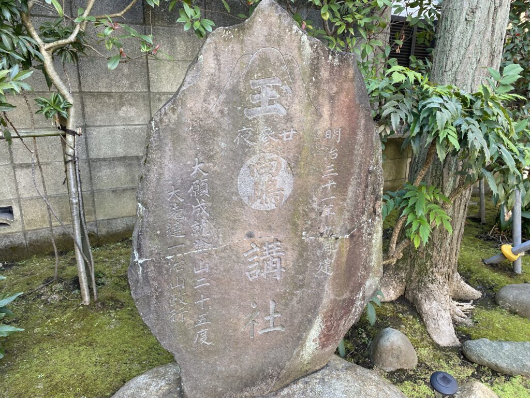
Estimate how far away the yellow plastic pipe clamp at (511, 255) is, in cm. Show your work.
Edge pixels: (501, 244), (517, 259)
Real span ≈ 23.3 cm
Span in the image = √((517 − 501)² + (259 − 244)²) = 22 px
Focal length ≈ 370 px
Depth = focal length × real span / span in the image = 370 × 23.3 / 22 = 391.9 cm
